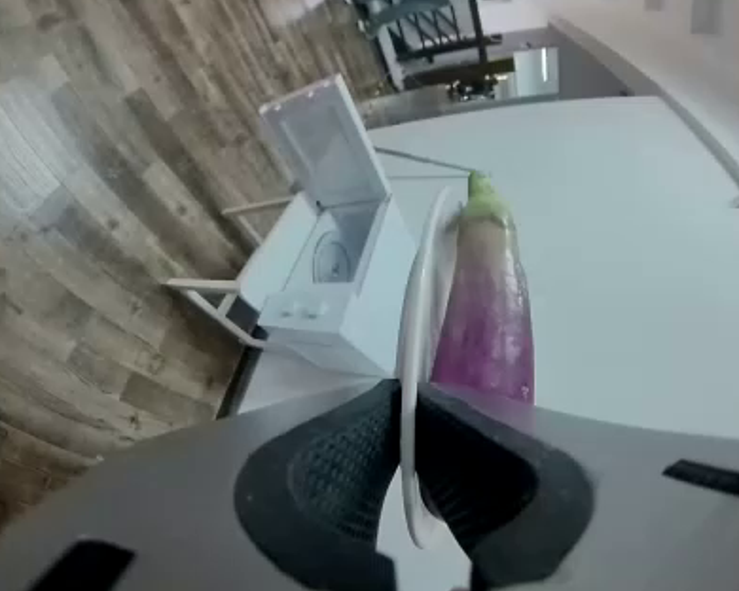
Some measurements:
The eggplant at (480, 313) — depth, in inches? Return JSON. Answer: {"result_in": 4.5}
Tell me the distance from the viewpoint to pixel (258, 180). Measure in inches. Return JSON. Answer: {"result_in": 45.4}
How far back from the lens is pixel (340, 101), in inches? Return JSON. Answer: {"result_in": 21.6}
Work out how far pixel (550, 313) is from the camera's viewpoint. Measure in inches. Return JSON. Answer: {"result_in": 29.7}
How far from the camera would you say pixel (230, 315) is, in inches? Return JSON. Answer: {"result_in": 41.3}
how far away is pixel (288, 19) from the eggplant at (480, 313)
Measure in inches. Return JSON. Answer: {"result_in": 73.8}
Pixel (590, 143) vs pixel (234, 285): how much deeper into the scene is the first, in inches? Return JSON. Answer: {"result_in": 13.9}
